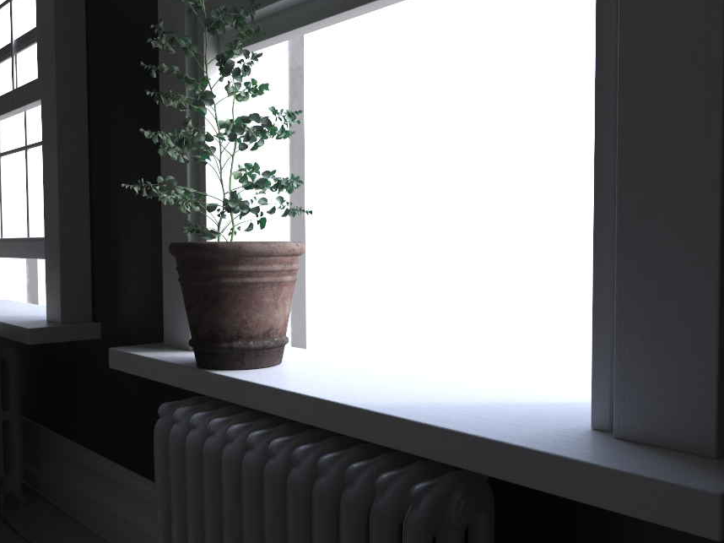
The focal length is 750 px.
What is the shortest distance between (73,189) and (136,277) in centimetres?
57

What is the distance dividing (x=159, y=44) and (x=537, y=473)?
5.14 feet

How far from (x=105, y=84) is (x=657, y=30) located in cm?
252

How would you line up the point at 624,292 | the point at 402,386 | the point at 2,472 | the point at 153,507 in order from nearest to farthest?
1. the point at 624,292
2. the point at 402,386
3. the point at 153,507
4. the point at 2,472

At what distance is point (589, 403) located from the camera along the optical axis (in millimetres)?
1559

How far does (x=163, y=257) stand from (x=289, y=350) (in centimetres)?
53

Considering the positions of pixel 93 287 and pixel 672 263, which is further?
pixel 93 287

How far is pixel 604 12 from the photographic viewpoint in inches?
51.3

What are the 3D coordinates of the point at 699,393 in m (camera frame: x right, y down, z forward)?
(0.53, 0.19, 1.16)

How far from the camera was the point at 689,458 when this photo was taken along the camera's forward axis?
1147 millimetres

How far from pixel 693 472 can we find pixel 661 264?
33cm

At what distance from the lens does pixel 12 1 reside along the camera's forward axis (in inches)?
147

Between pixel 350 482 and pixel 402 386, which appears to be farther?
pixel 402 386

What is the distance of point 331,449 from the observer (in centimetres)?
162

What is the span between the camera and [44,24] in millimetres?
3262

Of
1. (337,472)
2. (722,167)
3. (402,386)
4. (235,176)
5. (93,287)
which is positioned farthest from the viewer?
(93,287)

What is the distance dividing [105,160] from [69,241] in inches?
15.1

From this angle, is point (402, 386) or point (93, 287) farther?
point (93, 287)

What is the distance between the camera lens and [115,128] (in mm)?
3091

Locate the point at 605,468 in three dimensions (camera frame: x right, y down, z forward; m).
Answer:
(0.37, 0.30, 1.12)

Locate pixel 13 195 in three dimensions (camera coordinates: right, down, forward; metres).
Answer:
(-1.82, -0.40, 3.98)

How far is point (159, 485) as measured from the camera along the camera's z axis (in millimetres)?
2034

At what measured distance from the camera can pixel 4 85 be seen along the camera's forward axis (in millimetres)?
3863
